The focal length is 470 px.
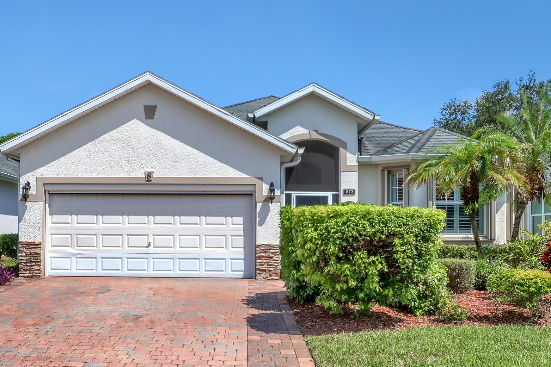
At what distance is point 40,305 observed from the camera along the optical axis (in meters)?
8.41

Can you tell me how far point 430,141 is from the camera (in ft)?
54.5

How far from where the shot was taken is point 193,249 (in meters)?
12.5

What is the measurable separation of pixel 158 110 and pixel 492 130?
11.9 meters

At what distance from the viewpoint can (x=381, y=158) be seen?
16243 mm

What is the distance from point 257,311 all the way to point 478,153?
342 inches

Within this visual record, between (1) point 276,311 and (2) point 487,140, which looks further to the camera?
(2) point 487,140

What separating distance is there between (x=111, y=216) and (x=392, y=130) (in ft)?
40.4

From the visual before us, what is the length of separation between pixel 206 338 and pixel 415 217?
3.48 meters

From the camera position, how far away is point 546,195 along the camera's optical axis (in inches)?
604

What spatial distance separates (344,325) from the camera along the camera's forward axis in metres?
7.09

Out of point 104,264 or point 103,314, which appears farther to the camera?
point 104,264

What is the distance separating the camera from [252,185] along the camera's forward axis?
1263cm

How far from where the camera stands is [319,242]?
23.4 feet

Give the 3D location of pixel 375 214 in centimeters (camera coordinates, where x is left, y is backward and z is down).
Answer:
(-143, -697, 48)

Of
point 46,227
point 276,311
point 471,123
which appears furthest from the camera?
point 471,123

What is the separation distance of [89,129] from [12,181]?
31.8ft

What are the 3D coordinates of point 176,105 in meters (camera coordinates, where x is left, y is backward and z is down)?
(2.72, -12.83, -2.08)

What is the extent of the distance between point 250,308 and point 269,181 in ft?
15.5

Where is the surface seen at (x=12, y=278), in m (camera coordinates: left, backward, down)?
(6.91, -11.65, 2.49)

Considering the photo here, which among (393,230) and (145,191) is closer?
(393,230)

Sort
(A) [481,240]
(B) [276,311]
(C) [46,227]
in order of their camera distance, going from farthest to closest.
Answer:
(A) [481,240] → (C) [46,227] → (B) [276,311]

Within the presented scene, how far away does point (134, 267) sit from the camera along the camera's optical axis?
1236cm
